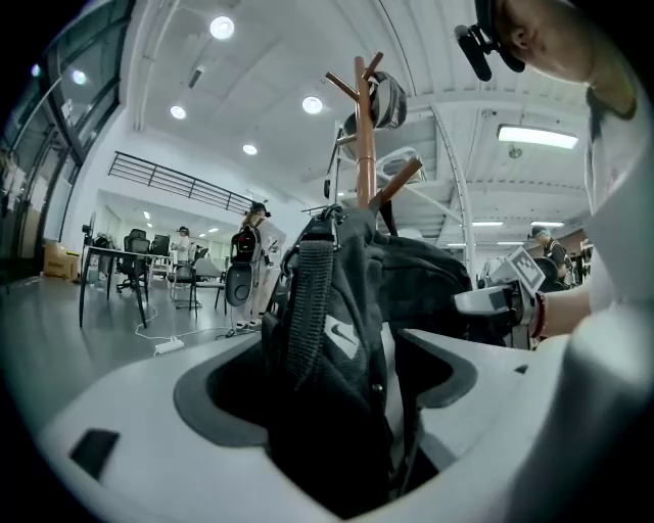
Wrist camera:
### Is pixel column 441, row 167 further back in the scene than pixel column 243, row 260? Reply YES or NO.
NO

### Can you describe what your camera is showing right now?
A black bag with a white swoosh logo sits right in front of me in a large white-walled room, with a wooden stand behind it, a person leaning in at the right, and desks, chairs and other people in the background.

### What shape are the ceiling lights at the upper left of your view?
Round

### Does pixel column 461, row 185 fall at a range of less than 0.19 m from the camera? Reply YES or NO.
NO

### The rack at column 363, row 132 from pixel column 242, row 251, distance (meters)?
1.6

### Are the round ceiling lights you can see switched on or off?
The round ceiling lights are switched on.

### how far behind the rack at column 363, row 132, depth-wise, is pixel column 242, row 251 (meters)?
1.3

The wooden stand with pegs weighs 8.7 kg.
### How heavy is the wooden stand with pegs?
8.7 kg

